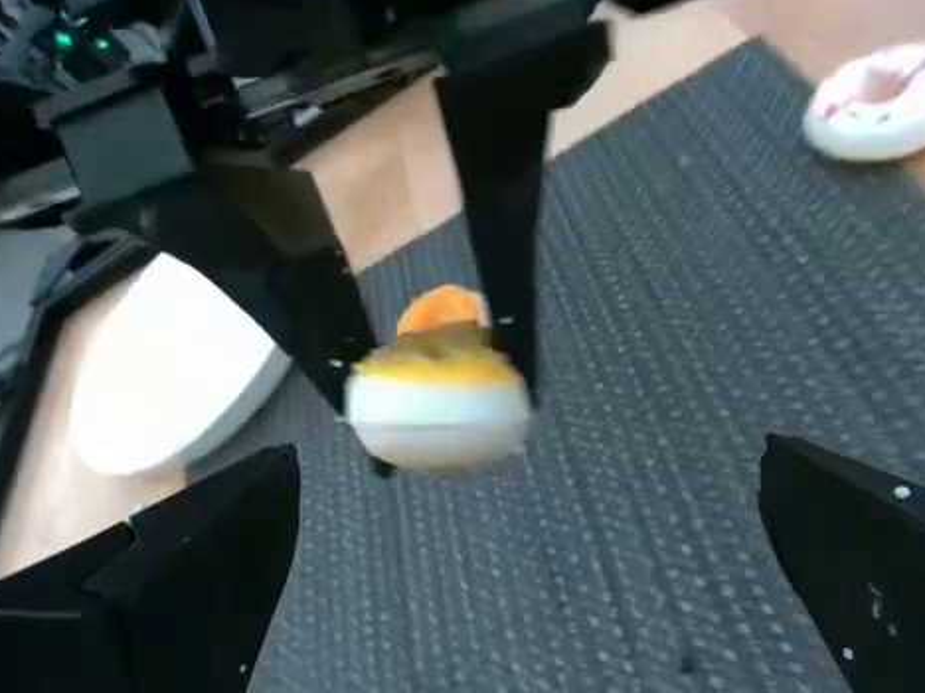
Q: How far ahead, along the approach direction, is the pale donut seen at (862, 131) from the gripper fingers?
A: 14.3cm
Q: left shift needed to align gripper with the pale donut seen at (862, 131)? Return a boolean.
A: false
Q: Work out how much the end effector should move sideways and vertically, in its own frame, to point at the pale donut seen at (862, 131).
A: 13.1cm to the right / 5.0cm up
